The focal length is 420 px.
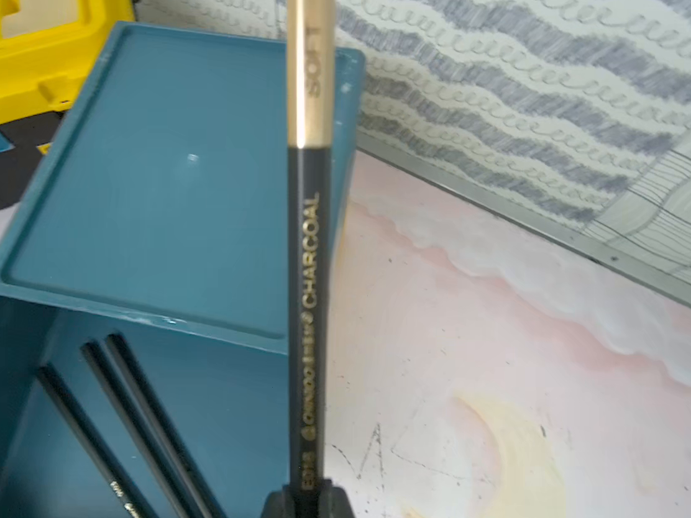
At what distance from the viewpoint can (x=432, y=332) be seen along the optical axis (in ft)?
1.469

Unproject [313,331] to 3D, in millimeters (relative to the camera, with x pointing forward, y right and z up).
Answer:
(84, -7, -14)

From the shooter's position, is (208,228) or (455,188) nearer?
(208,228)

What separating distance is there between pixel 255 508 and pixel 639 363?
0.407 m

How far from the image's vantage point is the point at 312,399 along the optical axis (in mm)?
87

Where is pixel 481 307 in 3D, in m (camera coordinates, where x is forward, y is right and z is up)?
(0.463, 0.142, -0.049)

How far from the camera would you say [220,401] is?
0.838 ft

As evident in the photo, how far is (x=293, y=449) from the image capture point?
0.088 m

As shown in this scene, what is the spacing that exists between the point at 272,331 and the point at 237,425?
0.083 m

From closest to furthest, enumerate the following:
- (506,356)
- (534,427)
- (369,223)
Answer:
(534,427) < (506,356) < (369,223)

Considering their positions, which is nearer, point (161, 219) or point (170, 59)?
point (161, 219)

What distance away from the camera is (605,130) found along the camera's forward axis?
41.7 cm

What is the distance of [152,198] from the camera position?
0.774ft

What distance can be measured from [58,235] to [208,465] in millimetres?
153

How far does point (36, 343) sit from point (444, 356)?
358 millimetres

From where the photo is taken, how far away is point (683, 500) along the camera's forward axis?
39.9cm

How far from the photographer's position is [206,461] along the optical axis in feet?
0.795

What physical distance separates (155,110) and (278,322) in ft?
0.524

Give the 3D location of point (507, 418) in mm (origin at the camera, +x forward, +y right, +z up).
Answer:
(417, 154, -144)

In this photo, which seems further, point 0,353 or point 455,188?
point 455,188

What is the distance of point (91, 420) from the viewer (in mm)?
246

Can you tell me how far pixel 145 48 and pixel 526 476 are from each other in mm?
459

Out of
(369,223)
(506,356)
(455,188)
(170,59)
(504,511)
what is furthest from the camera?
(455,188)
